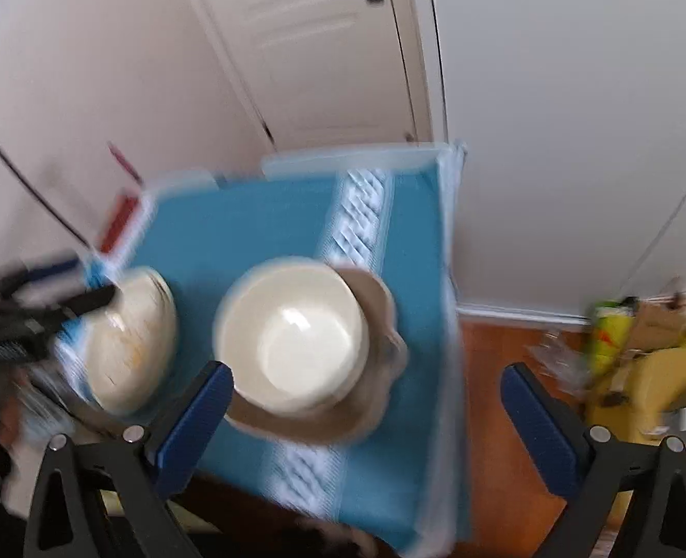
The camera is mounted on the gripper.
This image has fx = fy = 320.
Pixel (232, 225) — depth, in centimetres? Looks like 44.3 centimetres.
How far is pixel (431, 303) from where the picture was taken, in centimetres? I'd say 29.7 centimetres.
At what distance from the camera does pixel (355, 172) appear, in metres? Around 0.415 metres.
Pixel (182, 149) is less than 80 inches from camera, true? Yes
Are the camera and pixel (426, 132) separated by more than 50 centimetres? Yes
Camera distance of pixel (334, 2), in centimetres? It's roughly 85.6 centimetres from the lens.
